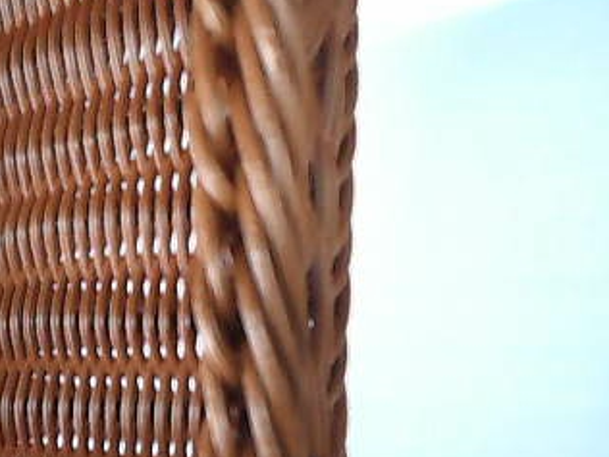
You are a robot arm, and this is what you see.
The spot at pixel (532, 294): less than 210 mm from camera? Write 1 for yes and 0 for no.
0
The spot at pixel (112, 70): less than 100 mm from camera? Write 1 for yes and 0 for no.
0
The spot at pixel (527, 168): less than 500 mm from camera? Write 1 for yes and 0 for no.
1
